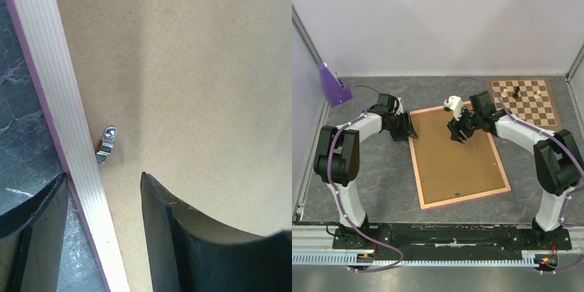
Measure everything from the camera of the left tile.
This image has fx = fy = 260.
[request] How much lateral travel brings the tool tip in line with the metal clip seen at (106, 145) in centimeters?
[reply] 0.1 centimeters right
[request] Is the metal clip seen at (106, 145) beyond where the jaws end up after a 4 centimeters advance along their pointing direction?
[reply] no
